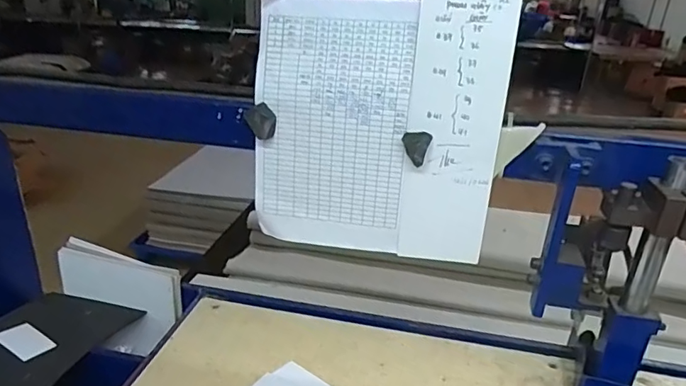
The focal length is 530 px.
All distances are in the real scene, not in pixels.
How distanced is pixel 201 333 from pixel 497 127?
462mm

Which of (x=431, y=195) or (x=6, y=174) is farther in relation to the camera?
(x=6, y=174)

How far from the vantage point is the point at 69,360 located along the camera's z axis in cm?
64.3

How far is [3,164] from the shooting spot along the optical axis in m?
0.785

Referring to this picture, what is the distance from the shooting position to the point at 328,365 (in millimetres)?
652

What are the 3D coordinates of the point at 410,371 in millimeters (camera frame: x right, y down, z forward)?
(85, 227, 651)

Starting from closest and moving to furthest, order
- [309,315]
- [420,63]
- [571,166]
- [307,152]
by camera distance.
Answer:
[571,166]
[420,63]
[307,152]
[309,315]

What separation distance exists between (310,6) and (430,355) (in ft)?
1.496

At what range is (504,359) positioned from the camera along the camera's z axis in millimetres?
681

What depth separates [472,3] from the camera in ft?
1.820

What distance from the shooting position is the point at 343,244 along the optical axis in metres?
0.670

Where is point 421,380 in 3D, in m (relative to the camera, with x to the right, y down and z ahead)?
(0.096, 0.233, 0.637)

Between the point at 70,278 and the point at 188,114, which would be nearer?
the point at 188,114

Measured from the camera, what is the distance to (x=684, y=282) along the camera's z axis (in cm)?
150.1

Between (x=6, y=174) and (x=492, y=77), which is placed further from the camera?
(x=6, y=174)

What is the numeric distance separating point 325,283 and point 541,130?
1.186m

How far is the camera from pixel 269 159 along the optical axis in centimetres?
65.5

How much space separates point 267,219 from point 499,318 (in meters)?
0.897

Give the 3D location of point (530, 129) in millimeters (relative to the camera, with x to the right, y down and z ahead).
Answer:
(202, -67, 582)

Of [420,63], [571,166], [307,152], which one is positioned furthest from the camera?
[307,152]

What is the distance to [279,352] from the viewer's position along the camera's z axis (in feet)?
2.202

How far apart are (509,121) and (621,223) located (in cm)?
15.5

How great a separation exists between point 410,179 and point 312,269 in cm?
113.4
